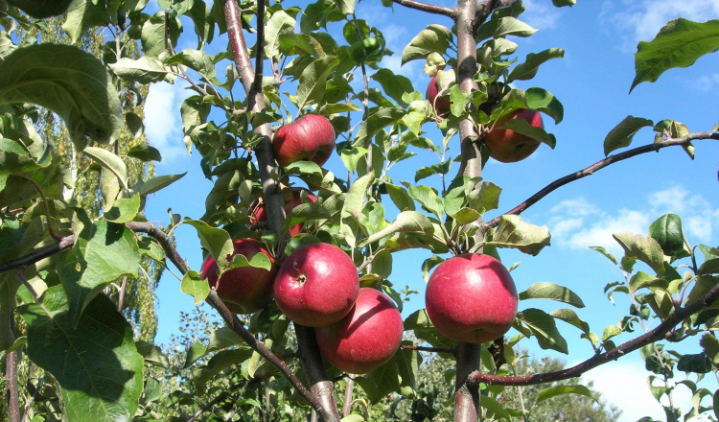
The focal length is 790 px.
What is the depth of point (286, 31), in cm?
88.5
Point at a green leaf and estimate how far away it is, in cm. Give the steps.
Location: (97, 263)
Opposite edges: (67, 313), (127, 227)
Apparent span = sqrt((127 - 67)**2 + (313 - 227)**2) = 105 px
Physical span ~ 7.1 cm
Depth = focal length * physical span / apparent span = 790 * 7.1 / 105 = 53.4 cm
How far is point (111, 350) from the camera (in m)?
0.569
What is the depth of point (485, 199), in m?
0.694
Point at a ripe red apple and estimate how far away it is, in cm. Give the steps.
Location: (472, 298)
Opposite edges: (429, 281), (514, 316)
Apparent span = sqrt((514 - 429)**2 + (316 - 281)**2) = 92 px
Physical span ~ 8.1 cm
Depth = focal length * physical span / apparent span = 790 * 8.1 / 92 = 69.6 cm
